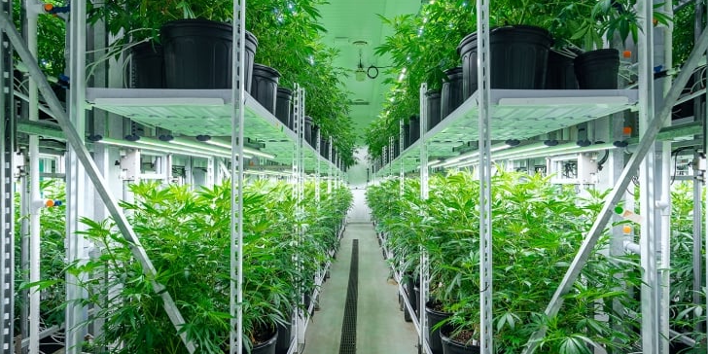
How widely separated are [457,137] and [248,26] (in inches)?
51.2

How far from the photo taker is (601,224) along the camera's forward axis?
3.70 feet

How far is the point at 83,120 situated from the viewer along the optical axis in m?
1.31

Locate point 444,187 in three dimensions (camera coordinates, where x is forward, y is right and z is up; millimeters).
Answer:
(2526, 565, -63)

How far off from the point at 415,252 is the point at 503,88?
1099 millimetres

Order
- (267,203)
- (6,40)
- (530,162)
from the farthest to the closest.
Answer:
(530,162) > (267,203) > (6,40)

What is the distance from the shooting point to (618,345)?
1191 millimetres

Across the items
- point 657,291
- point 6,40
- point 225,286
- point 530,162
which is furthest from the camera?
point 530,162

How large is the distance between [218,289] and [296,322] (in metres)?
1.23

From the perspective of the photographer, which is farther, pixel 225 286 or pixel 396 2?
pixel 396 2

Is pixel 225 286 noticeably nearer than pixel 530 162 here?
Yes

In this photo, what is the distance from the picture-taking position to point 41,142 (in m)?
2.13

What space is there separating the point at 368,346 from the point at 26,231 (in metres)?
2.29

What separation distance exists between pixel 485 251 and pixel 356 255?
233 inches

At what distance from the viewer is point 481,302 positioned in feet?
4.14

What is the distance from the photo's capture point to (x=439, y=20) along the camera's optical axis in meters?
2.41

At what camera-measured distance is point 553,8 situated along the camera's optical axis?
67.6 inches

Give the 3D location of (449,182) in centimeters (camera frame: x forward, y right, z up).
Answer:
(248, 59, -3)

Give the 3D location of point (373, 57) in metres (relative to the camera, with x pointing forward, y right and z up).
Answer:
(8.42, 0.42, 2.47)

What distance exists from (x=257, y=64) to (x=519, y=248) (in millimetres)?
1553

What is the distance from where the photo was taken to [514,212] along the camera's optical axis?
168 centimetres

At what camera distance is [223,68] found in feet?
4.85

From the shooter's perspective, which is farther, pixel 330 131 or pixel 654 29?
pixel 330 131
